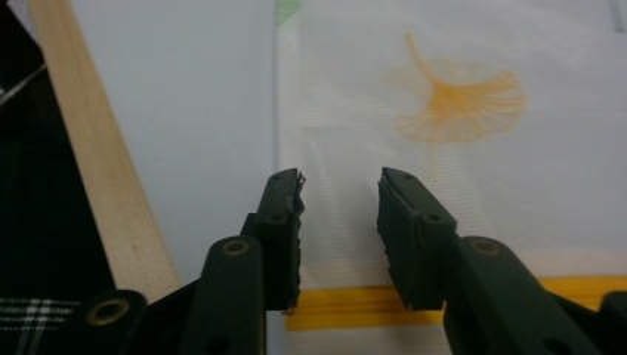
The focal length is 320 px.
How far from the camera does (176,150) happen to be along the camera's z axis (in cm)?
16.7

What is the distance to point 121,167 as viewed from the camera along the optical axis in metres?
0.17

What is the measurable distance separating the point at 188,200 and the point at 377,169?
94mm

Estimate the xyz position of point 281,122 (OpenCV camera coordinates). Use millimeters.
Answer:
(-16, -29, 169)

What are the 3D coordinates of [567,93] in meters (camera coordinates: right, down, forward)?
(0.138, -0.045, 0.173)

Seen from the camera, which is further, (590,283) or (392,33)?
(392,33)

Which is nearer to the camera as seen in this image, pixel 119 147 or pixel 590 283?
pixel 590 283

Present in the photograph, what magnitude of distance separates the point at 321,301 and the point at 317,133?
8.2cm

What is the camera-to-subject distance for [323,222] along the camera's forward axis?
0.15m

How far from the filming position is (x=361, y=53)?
0.589ft

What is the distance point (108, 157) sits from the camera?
0.548 feet

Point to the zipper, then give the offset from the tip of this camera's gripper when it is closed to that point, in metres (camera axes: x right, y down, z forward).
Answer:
(348, 306), offset (0.005, 0.045, 0.014)

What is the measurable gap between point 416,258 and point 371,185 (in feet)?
0.25

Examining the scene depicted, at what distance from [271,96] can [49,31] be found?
5.66 inches

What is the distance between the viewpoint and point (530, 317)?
5.4cm

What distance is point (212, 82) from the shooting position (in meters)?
0.18

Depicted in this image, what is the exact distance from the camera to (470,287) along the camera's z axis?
0.210ft

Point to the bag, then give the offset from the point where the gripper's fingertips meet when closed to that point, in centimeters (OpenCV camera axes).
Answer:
[459, 111], offset (6.9, -4.2, 5.9)
